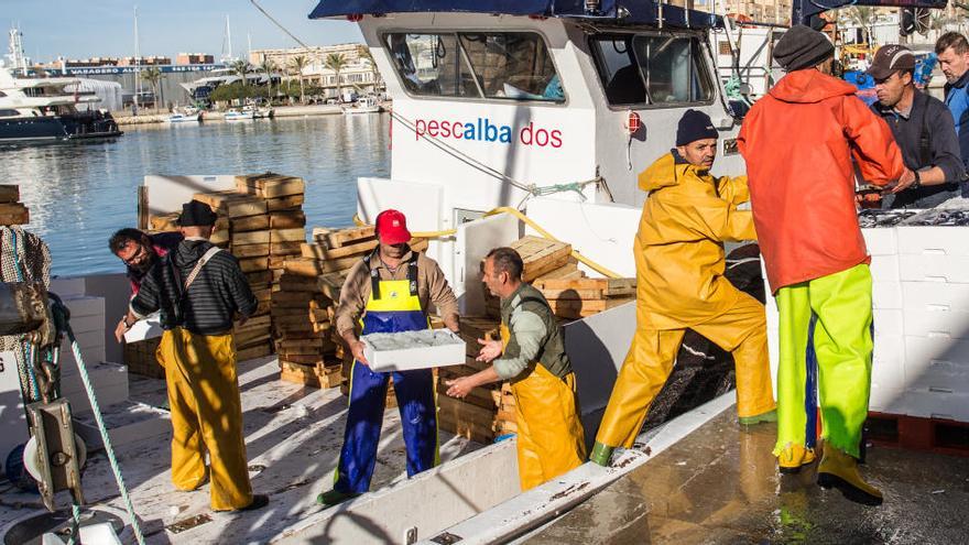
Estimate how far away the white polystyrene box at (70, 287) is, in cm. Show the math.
Endpoints: (49, 287), (85, 287)
True span ~ 31.0 cm
Apparent span = 85 - 49 = 36 px
Focal length ~ 990 px
Distance = focal length * true span / apparent span = 990 * 31.0 / 36 = 852.5 cm
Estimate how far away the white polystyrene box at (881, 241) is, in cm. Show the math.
Endpoints: (865, 241), (896, 241)
True span ~ 14.8 cm
Apparent span = 896 - 865 = 31 px
Distance = focal length * true span / apparent span = 990 * 14.8 / 31 = 472.6 cm
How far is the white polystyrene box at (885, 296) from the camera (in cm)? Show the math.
Endpoints: (876, 278), (876, 311)
True span ~ 15.4 cm
Apparent span = 311 - 278 = 33 px
Distance = focal length * true span / apparent span = 990 * 15.4 / 33 = 462.0 cm
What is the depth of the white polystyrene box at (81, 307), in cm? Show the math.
Endpoints: (64, 304), (105, 301)
True span ~ 32.5 cm
Apparent span = sqrt((105 - 64)**2 + (304 - 301)**2) = 41 px
Distance = focal length * true span / apparent span = 990 * 32.5 / 41 = 784.8 cm
